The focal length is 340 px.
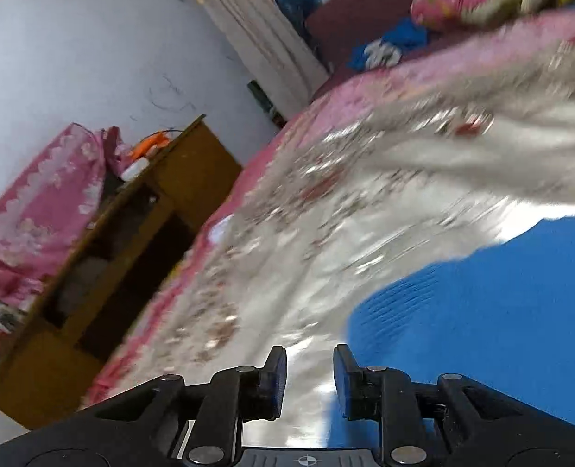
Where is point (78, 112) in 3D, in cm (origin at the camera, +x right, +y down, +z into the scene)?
(-107.2, -64.8, 146.8)

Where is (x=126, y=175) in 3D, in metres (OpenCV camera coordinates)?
(-0.674, -0.255, 1.325)

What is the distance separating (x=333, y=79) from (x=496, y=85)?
59.34 inches

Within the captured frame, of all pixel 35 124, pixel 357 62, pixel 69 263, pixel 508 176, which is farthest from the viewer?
pixel 357 62

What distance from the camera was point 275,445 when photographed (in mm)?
248

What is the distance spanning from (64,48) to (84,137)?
631 millimetres

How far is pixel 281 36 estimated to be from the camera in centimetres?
188.3

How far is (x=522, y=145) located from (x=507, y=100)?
0.135m

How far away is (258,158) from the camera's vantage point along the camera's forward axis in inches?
42.18

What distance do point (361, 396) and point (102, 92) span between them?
197.4 centimetres

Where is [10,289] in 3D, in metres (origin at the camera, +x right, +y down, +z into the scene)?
(-1.147, 0.190, 1.072)

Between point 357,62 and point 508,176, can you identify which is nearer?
point 508,176

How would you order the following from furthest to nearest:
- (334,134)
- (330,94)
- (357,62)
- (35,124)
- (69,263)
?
(357,62), (35,124), (330,94), (69,263), (334,134)

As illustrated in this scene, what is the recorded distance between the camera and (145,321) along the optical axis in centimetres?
71.6

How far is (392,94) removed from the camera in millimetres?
729

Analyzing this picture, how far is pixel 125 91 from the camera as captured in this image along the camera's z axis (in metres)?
1.658

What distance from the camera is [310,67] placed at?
6.464ft

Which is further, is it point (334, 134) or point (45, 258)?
point (45, 258)

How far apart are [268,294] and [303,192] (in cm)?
25.4

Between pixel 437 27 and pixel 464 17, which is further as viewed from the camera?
pixel 437 27

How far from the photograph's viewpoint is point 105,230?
111.4 centimetres

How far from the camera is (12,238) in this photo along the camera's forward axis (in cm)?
112.7

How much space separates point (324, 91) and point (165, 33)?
1110 mm
